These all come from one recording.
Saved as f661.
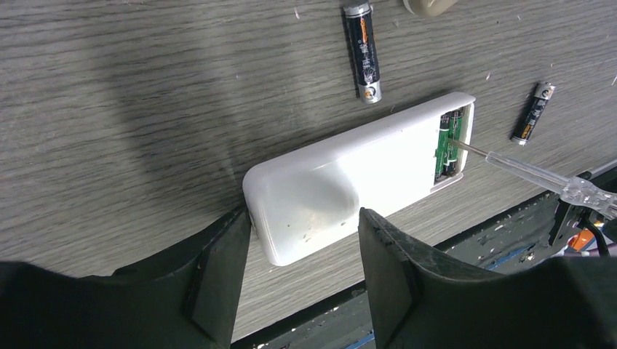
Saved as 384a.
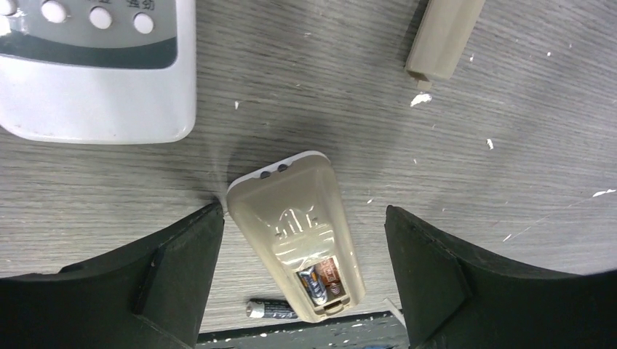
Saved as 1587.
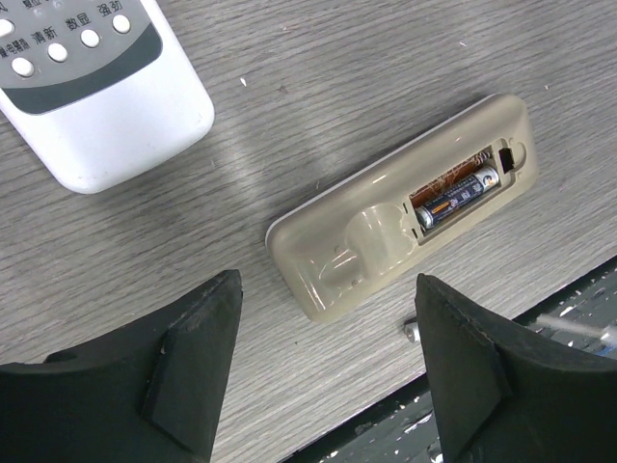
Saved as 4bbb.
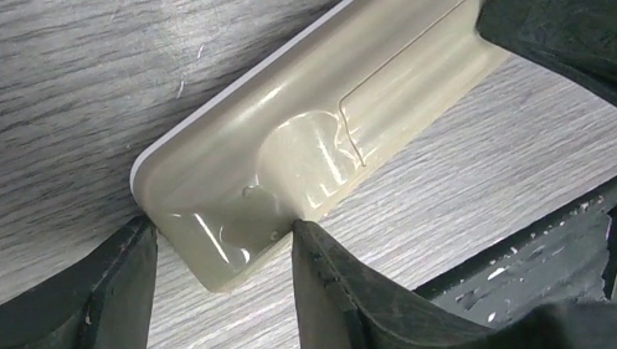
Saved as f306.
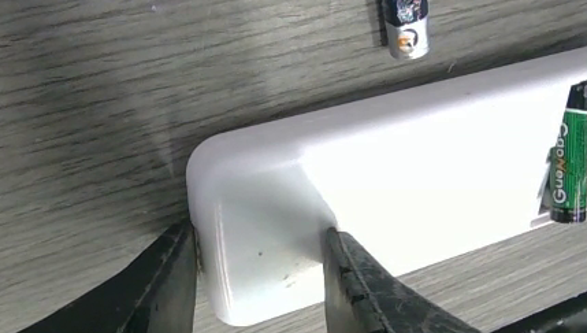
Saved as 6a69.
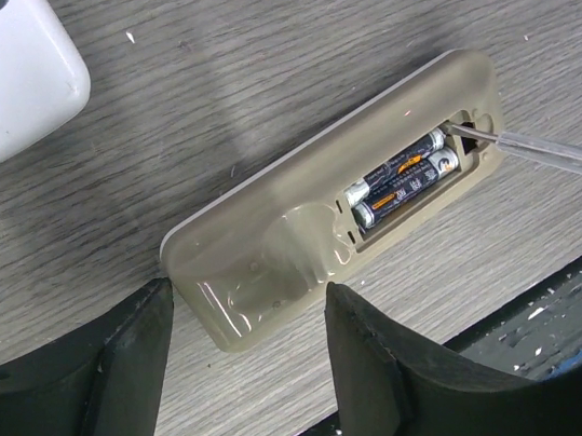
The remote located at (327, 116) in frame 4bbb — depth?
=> 14.4 centimeters
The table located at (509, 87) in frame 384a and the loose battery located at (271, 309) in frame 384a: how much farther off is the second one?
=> 5.3 centimeters
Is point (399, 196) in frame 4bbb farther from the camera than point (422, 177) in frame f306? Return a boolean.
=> True
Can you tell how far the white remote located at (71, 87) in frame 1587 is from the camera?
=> 12.4 centimeters
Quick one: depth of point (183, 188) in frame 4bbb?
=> 13.1 centimeters
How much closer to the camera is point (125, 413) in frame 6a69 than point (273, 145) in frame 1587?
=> 7.6 centimeters
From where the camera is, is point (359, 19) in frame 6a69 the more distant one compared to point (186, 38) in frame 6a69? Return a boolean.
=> True
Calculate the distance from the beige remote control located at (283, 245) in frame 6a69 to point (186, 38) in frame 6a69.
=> 6.7 centimeters
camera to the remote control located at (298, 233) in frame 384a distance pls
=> 14.0 centimeters
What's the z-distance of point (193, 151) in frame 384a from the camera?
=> 12.8 centimeters
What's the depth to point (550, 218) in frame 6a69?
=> 23.6 centimeters
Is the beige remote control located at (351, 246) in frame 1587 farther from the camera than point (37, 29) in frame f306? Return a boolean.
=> True
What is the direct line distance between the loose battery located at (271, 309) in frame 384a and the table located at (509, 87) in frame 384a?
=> 19.1 centimeters
